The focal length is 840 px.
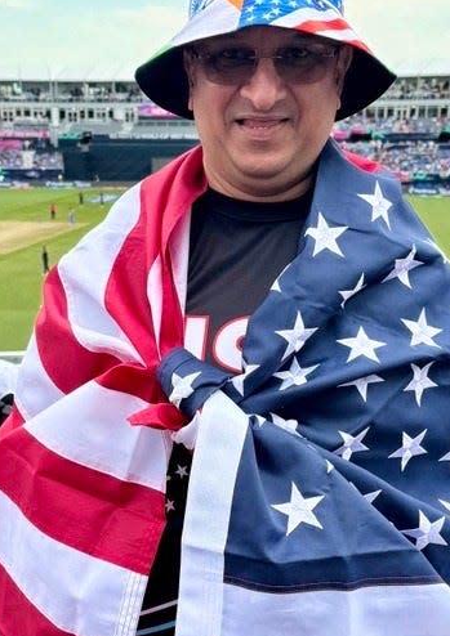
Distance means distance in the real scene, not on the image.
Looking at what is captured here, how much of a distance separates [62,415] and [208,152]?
56cm

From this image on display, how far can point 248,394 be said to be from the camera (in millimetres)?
1273

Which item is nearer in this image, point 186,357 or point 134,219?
point 186,357

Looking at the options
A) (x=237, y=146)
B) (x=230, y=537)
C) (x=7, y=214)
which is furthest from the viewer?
(x=7, y=214)

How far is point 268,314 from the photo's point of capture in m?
1.31

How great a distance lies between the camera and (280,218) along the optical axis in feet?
5.16

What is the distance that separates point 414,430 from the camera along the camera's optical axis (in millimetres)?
1308

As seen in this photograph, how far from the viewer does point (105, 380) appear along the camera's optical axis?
1332 millimetres

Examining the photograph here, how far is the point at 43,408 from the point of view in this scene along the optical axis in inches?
58.8

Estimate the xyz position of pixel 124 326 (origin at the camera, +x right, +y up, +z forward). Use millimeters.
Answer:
(-167, -15, 1402)

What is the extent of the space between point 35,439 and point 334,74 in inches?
33.4

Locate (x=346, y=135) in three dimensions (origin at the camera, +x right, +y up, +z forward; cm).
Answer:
(1123, 1681, 7855)

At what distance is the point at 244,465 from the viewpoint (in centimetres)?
119

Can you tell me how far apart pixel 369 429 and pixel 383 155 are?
6880 cm

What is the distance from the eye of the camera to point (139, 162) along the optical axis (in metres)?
65.5

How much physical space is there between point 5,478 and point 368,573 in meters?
0.67

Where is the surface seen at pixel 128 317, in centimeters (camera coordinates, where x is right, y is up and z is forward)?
(-16, 0, 141)

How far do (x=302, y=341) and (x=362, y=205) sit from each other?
0.32 metres

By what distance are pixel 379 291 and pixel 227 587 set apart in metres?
0.54

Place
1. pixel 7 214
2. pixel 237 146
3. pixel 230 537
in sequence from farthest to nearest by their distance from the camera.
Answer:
pixel 7 214, pixel 237 146, pixel 230 537

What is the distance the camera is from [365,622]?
1.21 m

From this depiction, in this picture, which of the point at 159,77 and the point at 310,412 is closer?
the point at 310,412
